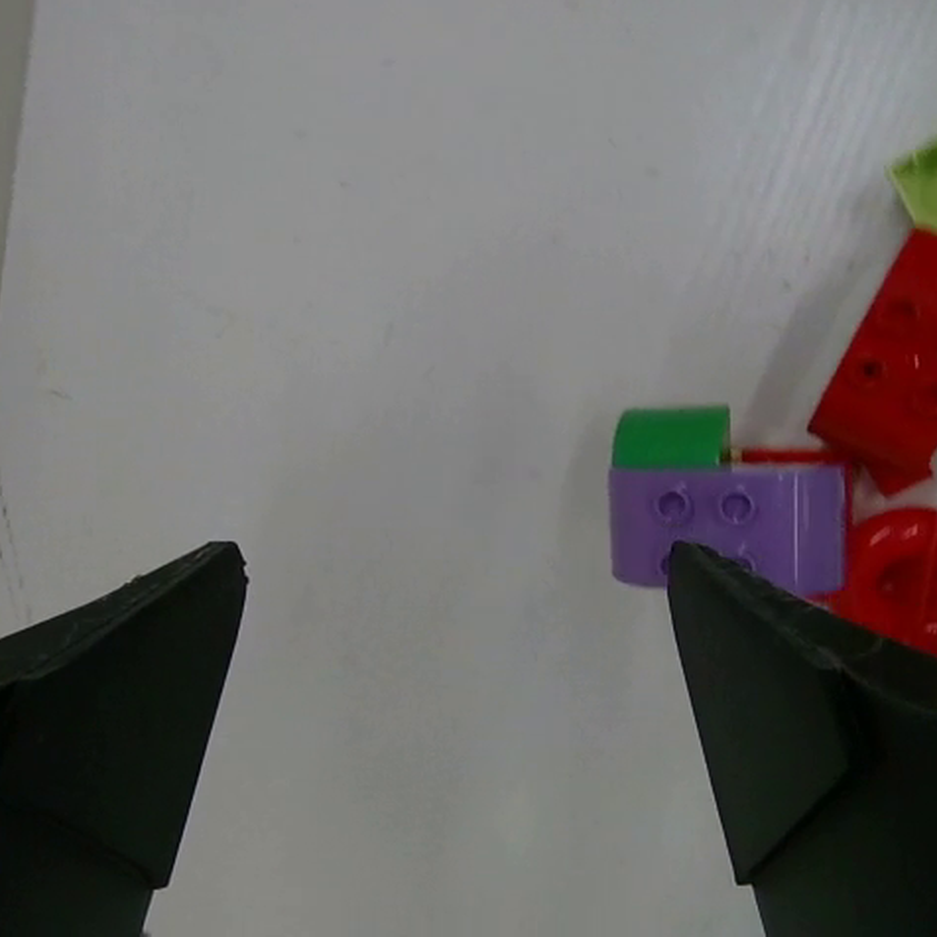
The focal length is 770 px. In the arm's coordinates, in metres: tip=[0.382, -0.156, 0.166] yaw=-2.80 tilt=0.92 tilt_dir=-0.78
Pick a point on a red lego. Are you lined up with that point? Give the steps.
Red lego: pixel (928, 341)
Spot straight below the gripper: (603, 509)
Offset right in the picture ≈ 0.080 m
Offset up in the picture ≈ 0.045 m
Picture right, in the arm's axes = (cos(yaw), sin(yaw)) = (cos(-2.80), sin(-2.80)) = (-0.942, -0.335)
Picture up, in the arm's axes = (-sin(yaw), cos(yaw)) = (0.335, -0.942)
Move = offset right * picture right + offset up * picture up = 0.080 * (-0.942, -0.335) + 0.045 * (0.335, -0.942) = (-0.060, -0.069) m
Target = tip + move = (0.382, -0.156) + (-0.060, -0.069) = (0.322, -0.225) m
Length of the move = sqrt((-0.060)^2 + (-0.069)^2) = 0.091 m
Lined up (within 0.02 m)? 0.091 >= 0.02, so no
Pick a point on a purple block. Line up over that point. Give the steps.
Purple block: pixel (774, 518)
Spot straight below the gripper: (603, 509)
Offset right in the picture ≈ 0.047 m
Offset up in the picture ≈ 0.001 m
Picture right, in the arm's axes = (cos(yaw), sin(yaw)) = (cos(-2.80), sin(-2.80)) = (-0.942, -0.335)
Picture up, in the arm's axes = (-sin(yaw), cos(yaw)) = (0.335, -0.942)
Move = offset right * picture right + offset up * picture up = 0.047 * (-0.942, -0.335) + 0.001 * (0.335, -0.942) = (-0.044, -0.017) m
Target = tip + move = (0.382, -0.156) + (-0.044, -0.017) = (0.338, -0.173) m
Length of the move = sqrt((-0.044)^2 + (-0.017)^2) = 0.047 m
Lined up before moving (within 0.02 m)? 0.047 >= 0.02, so no
